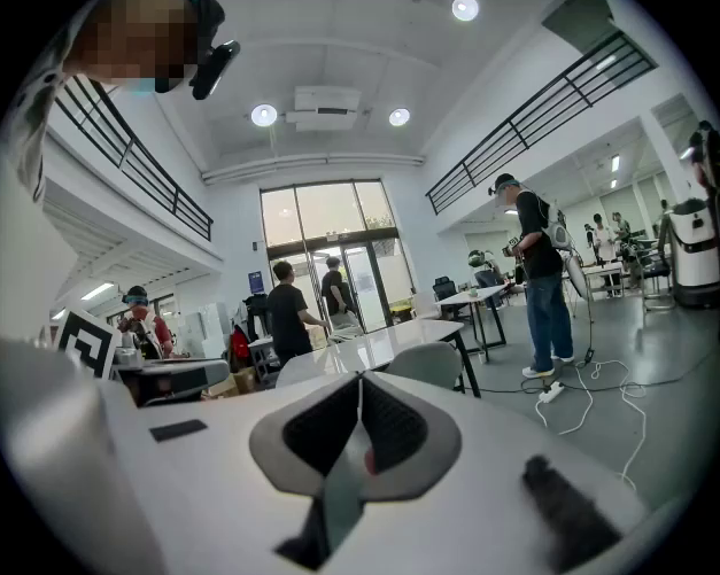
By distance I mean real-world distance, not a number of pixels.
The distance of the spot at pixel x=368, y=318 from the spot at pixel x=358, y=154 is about 467cm.
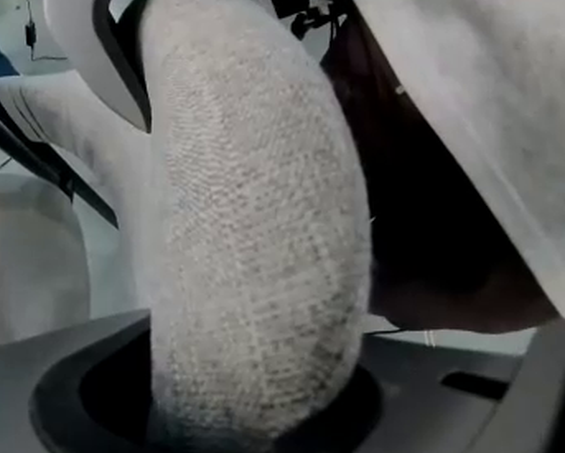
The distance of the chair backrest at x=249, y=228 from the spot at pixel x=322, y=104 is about 8cm.
